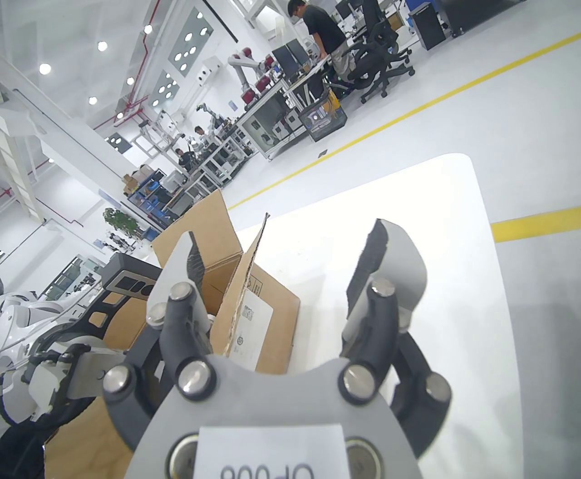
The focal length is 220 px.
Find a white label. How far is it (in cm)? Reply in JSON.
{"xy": [303, 451], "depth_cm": 4.4}
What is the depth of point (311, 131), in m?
2.91
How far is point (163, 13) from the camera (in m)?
4.41
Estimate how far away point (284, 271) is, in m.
0.53
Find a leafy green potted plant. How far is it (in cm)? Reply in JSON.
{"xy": [121, 222], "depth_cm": 469.9}
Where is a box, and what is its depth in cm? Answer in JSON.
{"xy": [219, 261], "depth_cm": 39.0}
